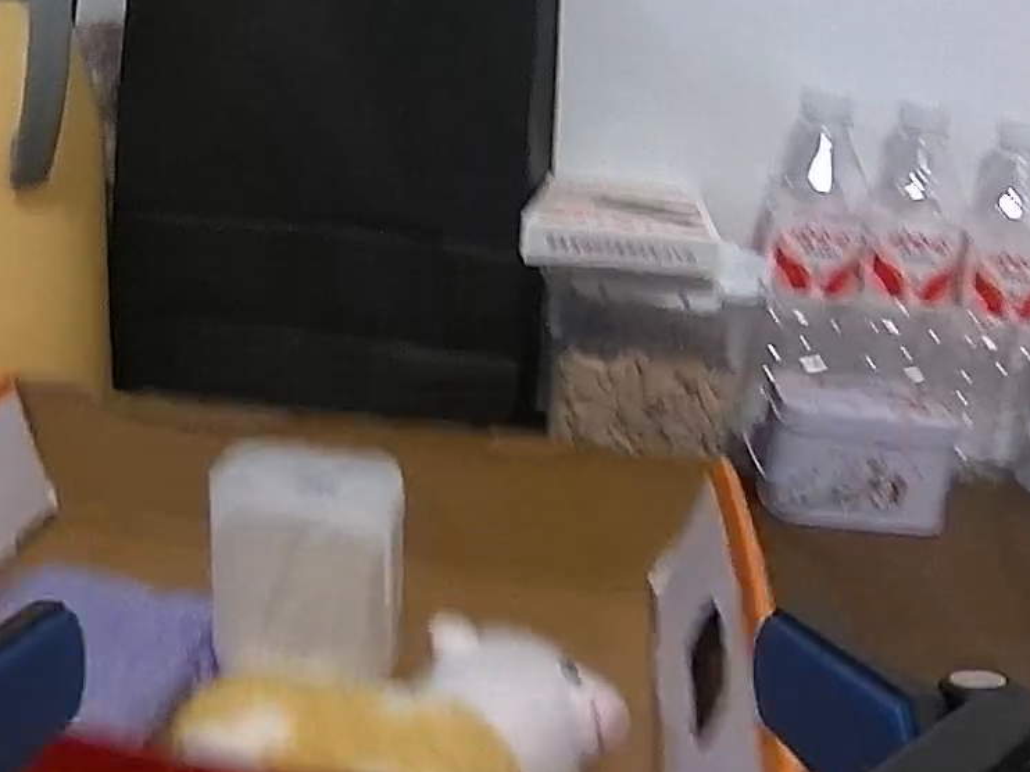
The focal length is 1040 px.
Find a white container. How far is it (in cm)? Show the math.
Location: (308, 529)
Edge pixels: (212, 557), (400, 563)
Size in pixels = √((400 - 212)² + (563 - 557)²) = 188 px
Physical size ≈ 6.5 cm
Distance from the camera = focal length · physical size / size in pixels = 1040 · 6.5 / 188 = 36.0 cm
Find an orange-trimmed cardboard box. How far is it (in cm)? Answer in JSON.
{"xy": [632, 560], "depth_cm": 43.1}
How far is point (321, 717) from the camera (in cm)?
26.1
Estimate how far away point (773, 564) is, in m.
0.479
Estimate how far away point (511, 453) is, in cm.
42.5
